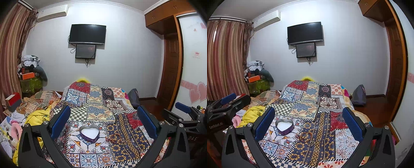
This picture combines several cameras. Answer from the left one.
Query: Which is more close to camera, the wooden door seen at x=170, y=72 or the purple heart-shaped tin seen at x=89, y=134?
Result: the purple heart-shaped tin
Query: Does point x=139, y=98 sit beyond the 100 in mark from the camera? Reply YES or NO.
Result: NO
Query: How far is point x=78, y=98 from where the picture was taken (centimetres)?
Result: 76.9 cm
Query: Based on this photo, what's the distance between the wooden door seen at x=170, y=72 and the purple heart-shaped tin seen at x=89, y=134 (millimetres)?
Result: 2222 mm
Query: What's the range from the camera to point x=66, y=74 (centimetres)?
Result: 156.1 cm
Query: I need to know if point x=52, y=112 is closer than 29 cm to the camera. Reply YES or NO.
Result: NO
